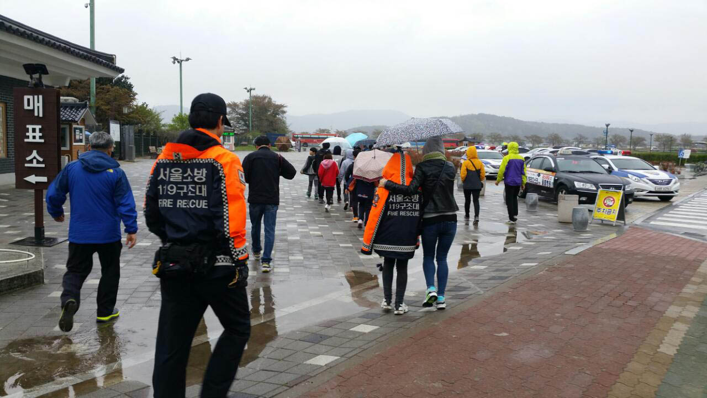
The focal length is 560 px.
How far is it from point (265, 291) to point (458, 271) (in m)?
2.84

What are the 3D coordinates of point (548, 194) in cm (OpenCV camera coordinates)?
(602, -13, 1730)

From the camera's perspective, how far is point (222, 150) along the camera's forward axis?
10.5 feet

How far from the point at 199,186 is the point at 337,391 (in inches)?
68.7

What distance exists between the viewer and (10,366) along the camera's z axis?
4285mm

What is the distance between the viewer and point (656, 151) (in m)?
60.9

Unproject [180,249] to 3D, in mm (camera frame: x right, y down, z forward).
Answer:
(-951, 278, 3082)

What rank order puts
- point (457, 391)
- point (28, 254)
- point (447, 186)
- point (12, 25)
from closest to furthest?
point (457, 391) → point (447, 186) → point (28, 254) → point (12, 25)

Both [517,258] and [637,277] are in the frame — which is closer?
[637,277]

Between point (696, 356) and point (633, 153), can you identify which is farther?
point (633, 153)

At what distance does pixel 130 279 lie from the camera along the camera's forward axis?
276 inches

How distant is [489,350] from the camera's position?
15.2 ft

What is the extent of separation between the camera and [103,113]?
3766cm

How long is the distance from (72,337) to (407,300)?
344 cm

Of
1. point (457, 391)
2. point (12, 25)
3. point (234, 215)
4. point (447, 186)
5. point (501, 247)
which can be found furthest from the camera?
point (12, 25)

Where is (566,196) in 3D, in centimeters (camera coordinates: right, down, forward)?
(493, -6, 1295)

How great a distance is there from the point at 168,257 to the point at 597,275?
5.98m

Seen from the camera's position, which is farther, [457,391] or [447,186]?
[447,186]

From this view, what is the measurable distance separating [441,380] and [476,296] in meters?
2.50

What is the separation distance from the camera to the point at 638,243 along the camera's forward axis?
10.0 metres

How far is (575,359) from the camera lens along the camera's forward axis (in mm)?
4438

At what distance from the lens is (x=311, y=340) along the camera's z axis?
16.3 ft

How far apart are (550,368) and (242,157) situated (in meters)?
39.7
